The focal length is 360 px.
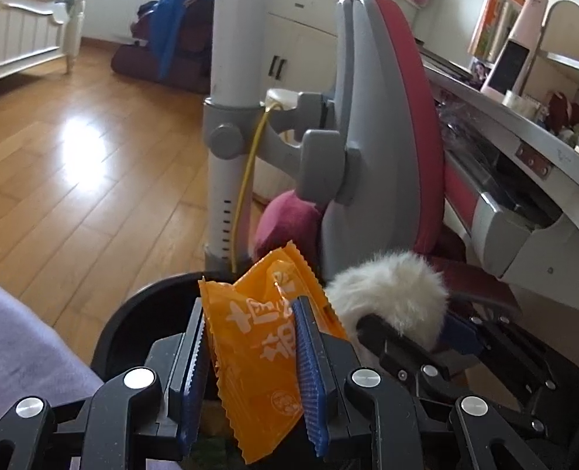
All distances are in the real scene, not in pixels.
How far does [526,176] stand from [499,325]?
0.20 m

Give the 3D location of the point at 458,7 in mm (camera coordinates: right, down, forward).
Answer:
(1022, -1287, 1623)

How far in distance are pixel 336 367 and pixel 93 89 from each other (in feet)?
7.63

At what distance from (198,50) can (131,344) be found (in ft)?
7.65

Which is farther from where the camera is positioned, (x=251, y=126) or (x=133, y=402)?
(x=251, y=126)

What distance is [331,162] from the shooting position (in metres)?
0.43

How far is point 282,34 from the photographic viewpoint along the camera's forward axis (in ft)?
6.38

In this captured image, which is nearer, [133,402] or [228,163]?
[133,402]

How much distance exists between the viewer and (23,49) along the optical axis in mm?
1407

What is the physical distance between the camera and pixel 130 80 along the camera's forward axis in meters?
2.14

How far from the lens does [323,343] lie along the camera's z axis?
95mm

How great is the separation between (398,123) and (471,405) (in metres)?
0.32

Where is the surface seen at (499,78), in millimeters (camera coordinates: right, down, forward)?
(539, -382, 736)

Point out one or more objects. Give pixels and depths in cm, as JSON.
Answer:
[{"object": "black round trash bin", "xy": [133, 327], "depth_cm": 32.2}, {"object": "orange snack wrapper", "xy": [262, 356], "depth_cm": 10.8}, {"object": "pink-grey desk chair", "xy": [385, 128], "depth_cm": 36.0}]

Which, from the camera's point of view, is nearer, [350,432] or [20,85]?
[350,432]

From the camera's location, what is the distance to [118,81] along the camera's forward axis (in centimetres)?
208.0

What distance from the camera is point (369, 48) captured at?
347 mm

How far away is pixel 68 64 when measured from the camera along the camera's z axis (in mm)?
1942
